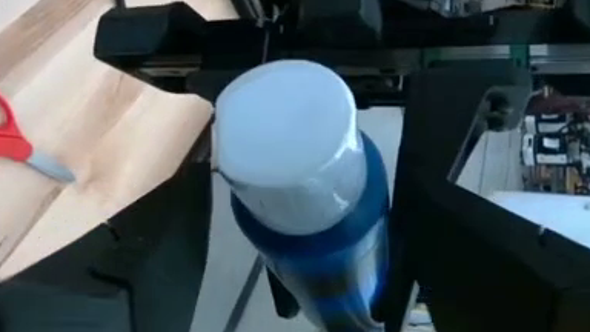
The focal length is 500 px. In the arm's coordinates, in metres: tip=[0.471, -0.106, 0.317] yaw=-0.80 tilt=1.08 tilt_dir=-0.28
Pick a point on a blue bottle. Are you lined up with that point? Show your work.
Blue bottle: pixel (309, 188)
Where the gripper would land if it went straight down: (307, 182)
Offset right in the image ~ -0.021 m
Offset up in the image ~ 0.000 m
Image right, in the arm's axes = (cos(yaw), sin(yaw)) = (cos(-0.80), sin(-0.80)) = (0.697, -0.717)
Image up, in the arm's axes = (-sin(yaw), cos(yaw)) = (0.717, 0.697)
Move = offset right * image right + offset up * image up = -0.021 * (0.697, -0.717) + 0.000 * (0.717, 0.697) = (-0.015, 0.015) m
New position = tip + move = (0.471, -0.106) + (-0.015, 0.015) = (0.456, -0.091) m
Distance to move = sqrt((-0.015)**2 + 0.015**2) = 0.021 m
Lined up (within 0.02 m)? 0.021 >= 0.02, so no
